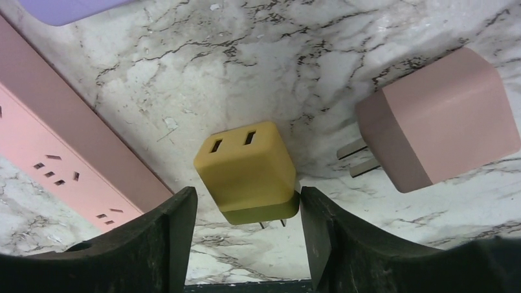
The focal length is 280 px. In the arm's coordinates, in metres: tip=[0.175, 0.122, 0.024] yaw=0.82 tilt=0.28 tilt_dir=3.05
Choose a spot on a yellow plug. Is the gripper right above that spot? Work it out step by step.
Yellow plug: pixel (243, 165)
Going straight down, the gripper lands at: (249, 192)
Error right in the picture: about 0.001 m
Error up in the picture: about 0.028 m
Picture right, in the arm's axes = (cos(yaw), sin(yaw)) = (cos(0.82), sin(0.82)) = (0.682, 0.731)
Picture up, in the arm's axes = (-sin(yaw), cos(yaw)) = (-0.731, 0.682)
Move = error right * picture right + error up * picture up = 0.001 * (0.682, 0.731) + 0.028 * (-0.731, 0.682) = (-0.020, 0.020) m
Goal = tip + move = (0.175, 0.122) + (-0.020, 0.020) = (0.155, 0.142) m
Length of the move = sqrt((-0.020)^2 + 0.020^2) = 0.028 m
Lined up (within 0.02 m)? 0.028 >= 0.02, so no
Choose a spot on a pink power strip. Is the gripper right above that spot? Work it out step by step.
Pink power strip: pixel (47, 132)
Going straight down, the gripper lands at: (249, 192)
Error right in the picture: about -0.089 m
Error up in the picture: about 0.038 m
Picture right, in the arm's axes = (cos(yaw), sin(yaw)) = (cos(0.82), sin(0.82)) = (0.682, 0.731)
Picture up, in the arm's axes = (-sin(yaw), cos(yaw)) = (-0.731, 0.682)
Move = error right * picture right + error up * picture up = -0.089 * (0.682, 0.731) + 0.038 * (-0.731, 0.682) = (-0.088, -0.039) m
Goal = tip + move = (0.175, 0.122) + (-0.088, -0.039) = (0.087, 0.083) m
Length of the move = sqrt((-0.088)^2 + (-0.039)^2) = 0.096 m
Lined up (within 0.02 m)? 0.096 >= 0.02, so no
